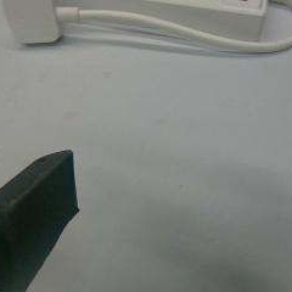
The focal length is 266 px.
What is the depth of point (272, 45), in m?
0.204
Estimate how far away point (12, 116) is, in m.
0.174
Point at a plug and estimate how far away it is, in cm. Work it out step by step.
Location: (32, 22)
Edges: (9, 22), (57, 22)
Size in pixels = 57 - 9 = 48 px
Actual size ≈ 3.6 cm
Depth = focal length · actual size / size in pixels = 266 · 3.6 / 48 = 19.9 cm
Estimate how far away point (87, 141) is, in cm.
16.3
